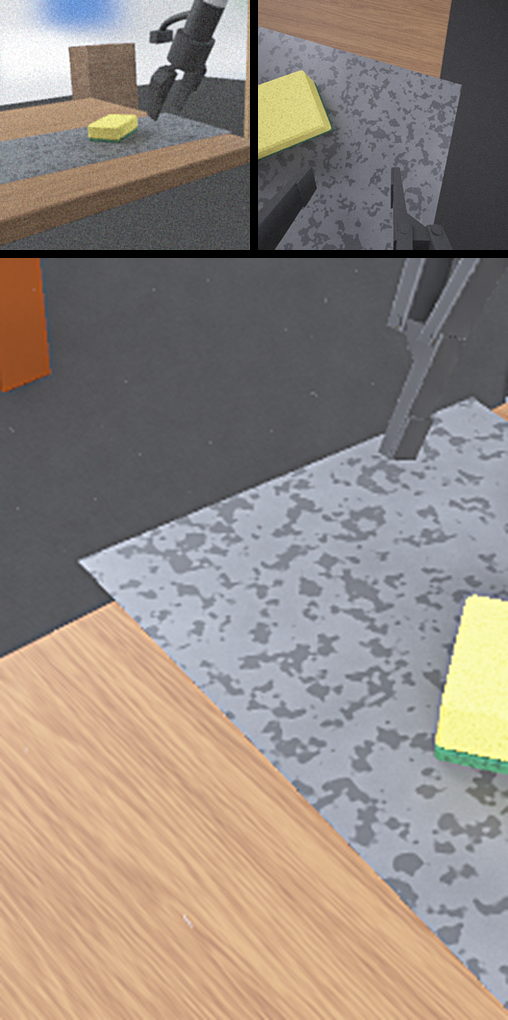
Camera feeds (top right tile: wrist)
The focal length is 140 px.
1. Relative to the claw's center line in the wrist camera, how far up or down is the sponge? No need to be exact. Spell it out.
four centimetres up
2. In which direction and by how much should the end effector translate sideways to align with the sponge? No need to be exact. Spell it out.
seven centimetres to the left
